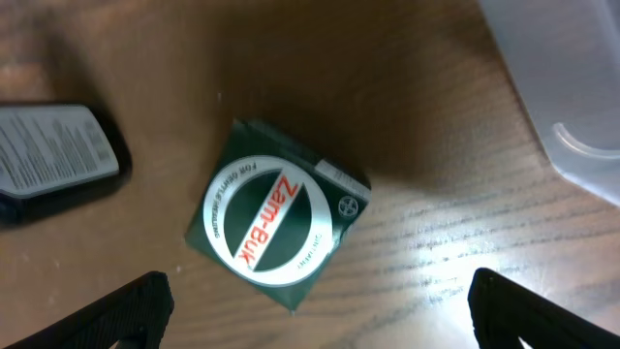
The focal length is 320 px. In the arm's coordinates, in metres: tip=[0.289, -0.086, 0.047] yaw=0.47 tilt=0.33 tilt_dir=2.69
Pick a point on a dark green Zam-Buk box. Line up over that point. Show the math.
Dark green Zam-Buk box: pixel (283, 205)
Where the gripper would land: (326, 244)
Error right in the picture ~ -0.017 m
Error up in the picture ~ 0.015 m
Picture right, in the arm's axes = (cos(yaw), sin(yaw)) = (cos(0.47), sin(0.47)) = (0.892, 0.453)
Picture up, in the arm's axes = (-sin(yaw), cos(yaw)) = (-0.453, 0.892)
Move = error right * picture right + error up * picture up = -0.017 * (0.892, 0.453) + 0.015 * (-0.453, 0.892) = (-0.022, 0.006) m
New position = tip + move = (0.289, -0.086) + (-0.022, 0.006) = (0.267, -0.080) m
Distance to move = sqrt((-0.022)**2 + 0.006**2) = 0.023 m
Lined up before moving (within 0.02 m)? 0.023 >= 0.02, so no
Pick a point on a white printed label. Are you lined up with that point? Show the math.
White printed label: pixel (56, 153)
Where the gripper would land: (326, 244)
Error right in the picture ~ -0.112 m
Error up in the picture ~ 0.034 m
Picture right, in the arm's axes = (cos(yaw), sin(yaw)) = (cos(0.47), sin(0.47)) = (0.892, 0.453)
Picture up, in the arm's axes = (-sin(yaw), cos(yaw)) = (-0.453, 0.892)
Move = error right * picture right + error up * picture up = -0.112 * (0.892, 0.453) + 0.034 * (-0.453, 0.892) = (-0.115, -0.020) m
New position = tip + move = (0.289, -0.086) + (-0.115, -0.020) = (0.174, -0.106) m
Distance to move = sqrt((-0.115)**2 + (-0.020)**2) = 0.117 m
Lined up (within 0.02 m)? 0.117 >= 0.02, so no
